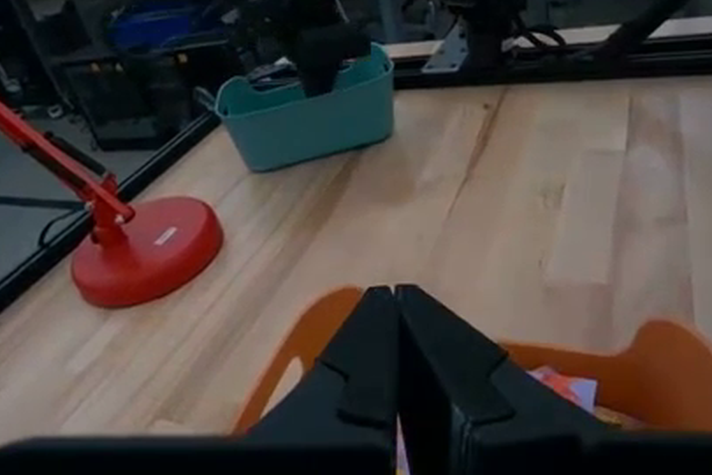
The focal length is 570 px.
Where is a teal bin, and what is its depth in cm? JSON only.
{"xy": [287, 127], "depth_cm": 62.8}
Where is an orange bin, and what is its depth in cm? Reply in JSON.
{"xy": [663, 379], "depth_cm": 26.8}
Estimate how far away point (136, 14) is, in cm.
344.6
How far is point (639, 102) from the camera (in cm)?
59.4
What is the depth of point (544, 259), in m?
0.432
